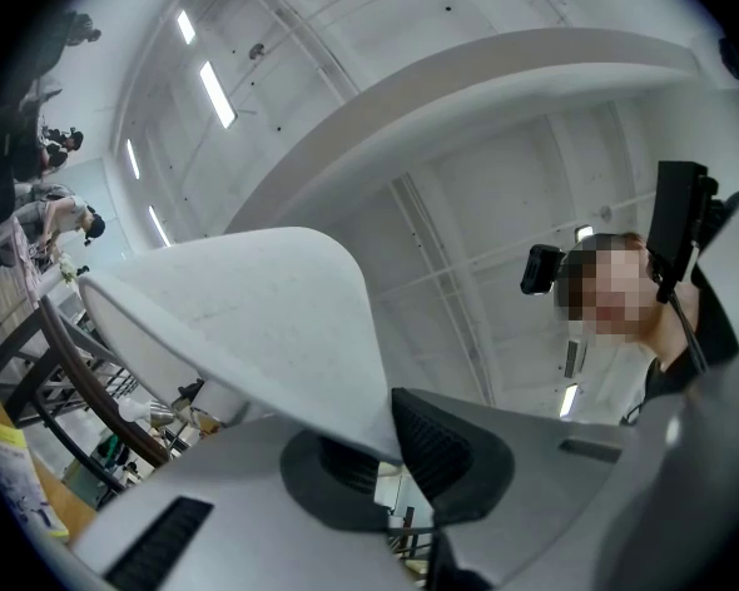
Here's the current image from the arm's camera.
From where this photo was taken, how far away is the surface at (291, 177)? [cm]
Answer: Around 92.1 cm
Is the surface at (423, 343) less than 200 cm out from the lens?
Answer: No
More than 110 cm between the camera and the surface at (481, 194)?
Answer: Yes
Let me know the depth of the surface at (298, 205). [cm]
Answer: Around 115.2 cm
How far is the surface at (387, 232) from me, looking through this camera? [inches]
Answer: Around 91.2 in
